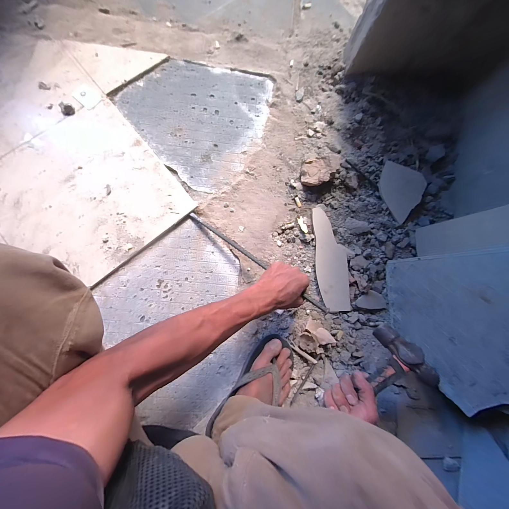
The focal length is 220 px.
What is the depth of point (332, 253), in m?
0.56
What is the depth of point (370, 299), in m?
0.57
